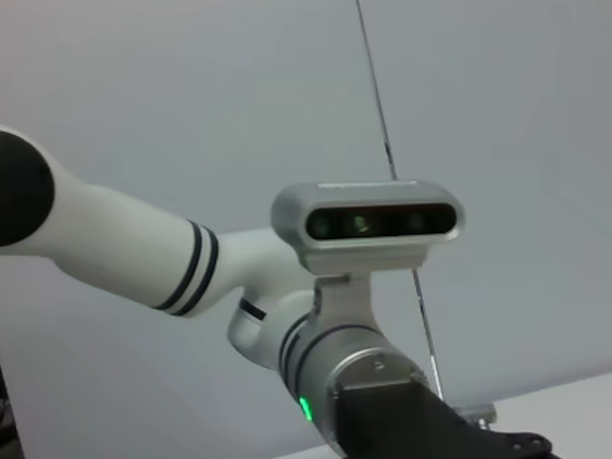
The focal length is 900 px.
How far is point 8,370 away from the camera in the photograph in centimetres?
85.5

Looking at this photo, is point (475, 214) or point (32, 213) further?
point (475, 214)

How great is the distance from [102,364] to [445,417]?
0.53 m

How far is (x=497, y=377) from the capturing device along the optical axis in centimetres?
88.2

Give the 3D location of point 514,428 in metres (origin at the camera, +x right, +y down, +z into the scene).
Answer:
(0.184, 0.176, 0.795)

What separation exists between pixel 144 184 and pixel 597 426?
45.3 cm

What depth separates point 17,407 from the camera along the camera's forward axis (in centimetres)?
86.0

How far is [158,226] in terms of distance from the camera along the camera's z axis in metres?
0.51

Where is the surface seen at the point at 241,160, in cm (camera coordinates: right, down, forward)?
(-6.0, -6.4, 84.3)

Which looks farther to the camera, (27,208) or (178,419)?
(178,419)

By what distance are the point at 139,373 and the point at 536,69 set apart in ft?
1.55

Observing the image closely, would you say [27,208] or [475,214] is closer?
[27,208]

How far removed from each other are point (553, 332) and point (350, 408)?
0.52 metres

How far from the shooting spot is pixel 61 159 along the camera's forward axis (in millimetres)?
833

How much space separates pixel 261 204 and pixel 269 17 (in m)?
0.17

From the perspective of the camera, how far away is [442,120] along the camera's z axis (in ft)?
2.80

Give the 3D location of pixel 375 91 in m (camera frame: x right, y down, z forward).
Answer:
(0.065, -0.129, 0.845)

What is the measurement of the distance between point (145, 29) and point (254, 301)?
14.56 inches

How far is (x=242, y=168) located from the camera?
0.84 meters

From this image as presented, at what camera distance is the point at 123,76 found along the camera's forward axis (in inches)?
32.59

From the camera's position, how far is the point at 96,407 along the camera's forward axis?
2.834 ft
